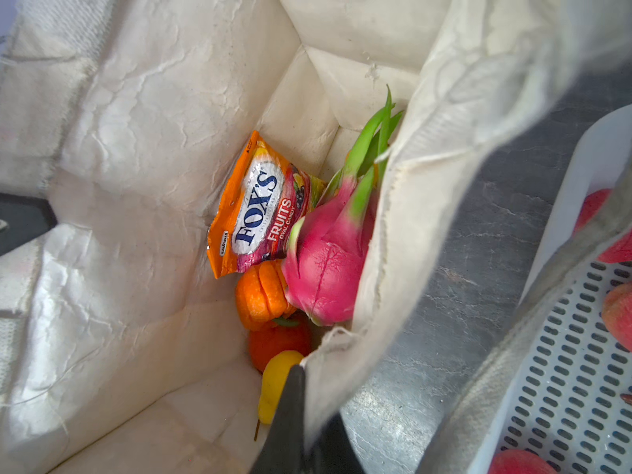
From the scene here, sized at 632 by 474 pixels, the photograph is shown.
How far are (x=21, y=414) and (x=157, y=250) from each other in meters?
0.120

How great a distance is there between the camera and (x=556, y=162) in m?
0.278

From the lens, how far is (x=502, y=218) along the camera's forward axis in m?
0.290

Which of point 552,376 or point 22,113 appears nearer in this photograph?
point 22,113

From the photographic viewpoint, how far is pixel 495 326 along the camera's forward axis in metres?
0.282

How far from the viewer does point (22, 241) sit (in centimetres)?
12.2

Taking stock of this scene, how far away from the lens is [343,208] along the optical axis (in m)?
0.203

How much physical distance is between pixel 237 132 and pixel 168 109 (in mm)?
58

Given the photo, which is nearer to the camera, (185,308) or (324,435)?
(324,435)

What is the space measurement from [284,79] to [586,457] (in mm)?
403

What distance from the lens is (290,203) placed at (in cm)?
25.5

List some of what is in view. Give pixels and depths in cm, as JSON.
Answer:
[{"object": "pink dragon fruit", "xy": [326, 279], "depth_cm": 20.7}, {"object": "orange snack packet", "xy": [258, 213], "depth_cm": 24.4}, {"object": "small yellow fruit", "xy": [275, 383], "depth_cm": 25.1}, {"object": "bumpy orange fruit", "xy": [258, 299], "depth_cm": 25.7}]

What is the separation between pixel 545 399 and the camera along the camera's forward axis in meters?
0.260

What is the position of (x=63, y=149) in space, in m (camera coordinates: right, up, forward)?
(-0.135, 0.044, 0.135)

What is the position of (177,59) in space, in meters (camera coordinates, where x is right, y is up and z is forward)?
(-0.083, 0.099, 0.152)

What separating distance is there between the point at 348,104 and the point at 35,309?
279 mm

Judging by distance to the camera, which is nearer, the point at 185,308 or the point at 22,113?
the point at 22,113

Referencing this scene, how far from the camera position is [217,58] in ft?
0.550
